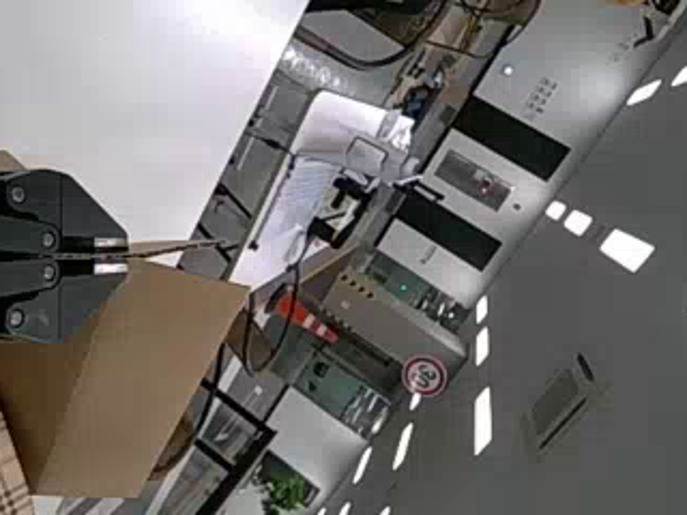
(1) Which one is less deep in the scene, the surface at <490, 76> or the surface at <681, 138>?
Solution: surface at <681, 138>
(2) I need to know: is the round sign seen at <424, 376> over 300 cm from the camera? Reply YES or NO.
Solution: YES
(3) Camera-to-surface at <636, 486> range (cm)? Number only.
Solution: 265
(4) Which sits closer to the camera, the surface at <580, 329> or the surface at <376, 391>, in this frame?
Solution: surface at <580, 329>
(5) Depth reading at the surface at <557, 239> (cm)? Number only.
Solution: 760
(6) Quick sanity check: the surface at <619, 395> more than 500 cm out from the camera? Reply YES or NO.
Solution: NO
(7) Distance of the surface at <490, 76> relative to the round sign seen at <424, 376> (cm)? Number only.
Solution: 717
